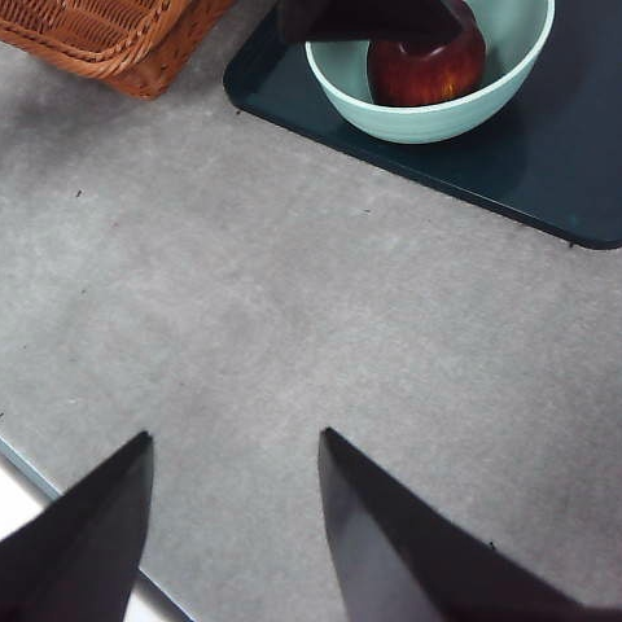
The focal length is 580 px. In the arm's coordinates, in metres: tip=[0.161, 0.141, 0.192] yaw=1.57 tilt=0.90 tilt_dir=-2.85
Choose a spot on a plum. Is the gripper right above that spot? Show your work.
Plum: pixel (428, 66)
Going straight down, the gripper lands at: (360, 537)
Gap right in the image: about 0.062 m
Gap up in the image: about 0.212 m
Image right, in the arm's axes = (cos(yaw), sin(yaw)) = (cos(1.57), sin(1.57)) = (0.001, 1.000)
Image up, in the arm's axes = (-sin(yaw), cos(yaw)) = (-1.000, 0.001)
Move = gap right * image right + gap up * image up = 0.062 * (0.001, 1.000) + 0.212 * (-1.000, 0.001) = (-0.212, 0.062) m
Goal = tip + move = (0.161, 0.141) + (-0.212, 0.062) = (-0.051, 0.203) m
Length of the move = sqrt((-0.212)^2 + 0.062^2) = 0.221 m
Lined up (within 0.02 m)? 0.221 >= 0.02, so no
